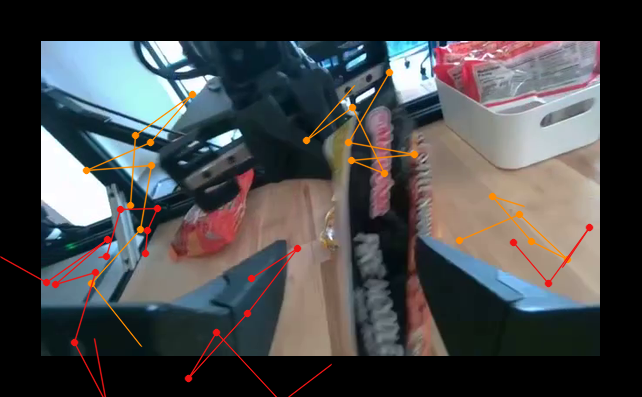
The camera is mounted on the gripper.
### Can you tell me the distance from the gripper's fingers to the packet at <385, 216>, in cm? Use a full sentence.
The gap between the jaw tips and the packet at <385, 216> is about 2.5 centimeters.

